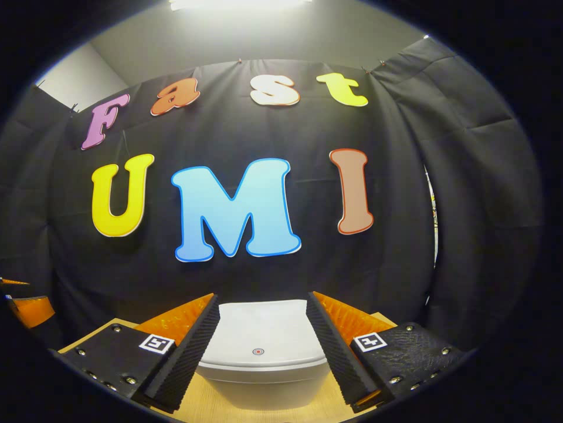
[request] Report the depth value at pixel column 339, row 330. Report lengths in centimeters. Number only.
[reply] 8.4
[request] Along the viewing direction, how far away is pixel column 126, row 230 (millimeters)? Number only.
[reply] 437
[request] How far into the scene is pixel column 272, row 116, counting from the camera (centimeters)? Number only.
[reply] 54.9
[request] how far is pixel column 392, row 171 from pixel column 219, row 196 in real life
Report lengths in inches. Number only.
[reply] 23.0
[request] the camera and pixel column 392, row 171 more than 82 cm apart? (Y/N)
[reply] N.
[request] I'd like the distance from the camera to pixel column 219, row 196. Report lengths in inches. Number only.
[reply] 19.1
